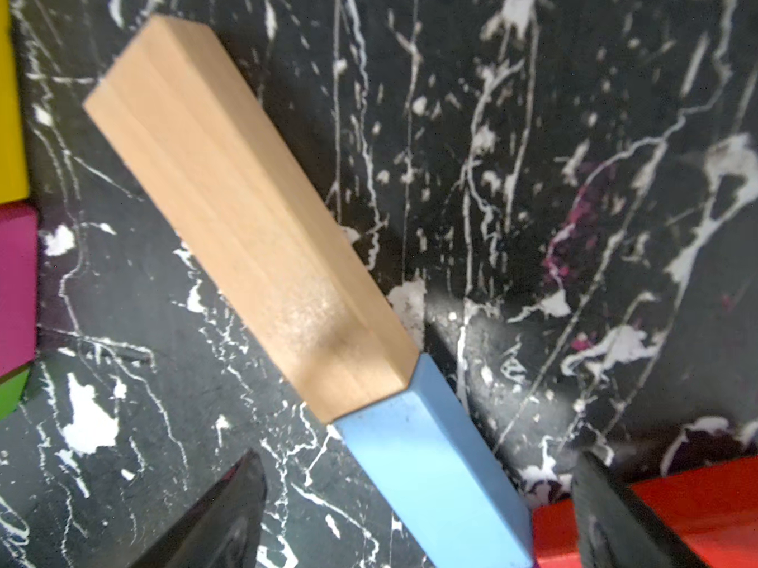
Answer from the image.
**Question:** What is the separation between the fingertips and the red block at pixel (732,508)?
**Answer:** About 7.1 centimetres from the red block at pixel (732,508).

